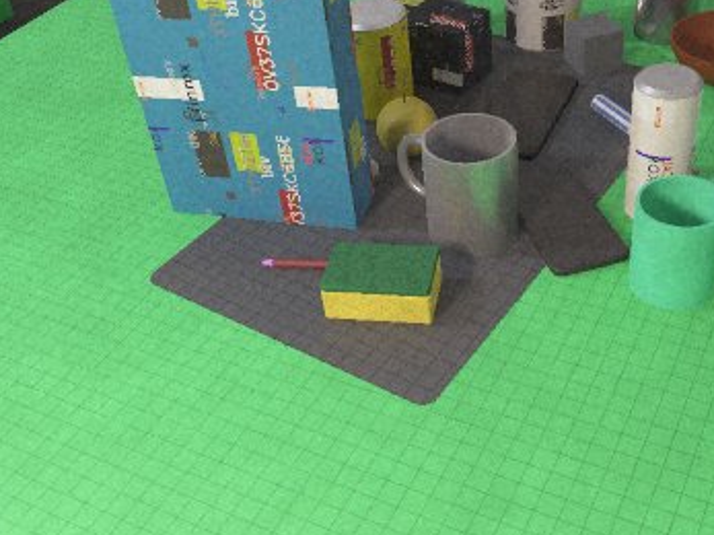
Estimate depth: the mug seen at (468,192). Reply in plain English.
Looks like 74.4 centimetres.

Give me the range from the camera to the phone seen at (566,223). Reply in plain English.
About 79.5 centimetres.

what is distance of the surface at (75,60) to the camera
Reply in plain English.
It's roughly 116.5 centimetres from the lens.

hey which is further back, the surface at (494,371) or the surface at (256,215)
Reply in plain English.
I think the surface at (256,215).

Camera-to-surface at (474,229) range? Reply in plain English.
Maybe 76.8 centimetres.

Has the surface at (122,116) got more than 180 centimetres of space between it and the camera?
nope

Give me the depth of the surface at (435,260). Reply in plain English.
Looks like 73.7 centimetres.

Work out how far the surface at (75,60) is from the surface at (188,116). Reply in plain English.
It comes to 42.9 centimetres.

